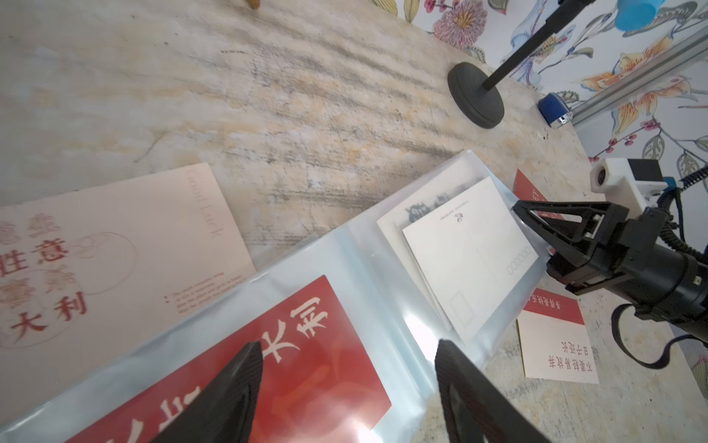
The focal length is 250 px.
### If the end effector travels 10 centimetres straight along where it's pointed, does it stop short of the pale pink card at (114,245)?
no

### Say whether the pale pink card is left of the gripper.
yes

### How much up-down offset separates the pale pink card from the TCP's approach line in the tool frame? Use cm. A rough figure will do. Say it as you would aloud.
up one centimetre

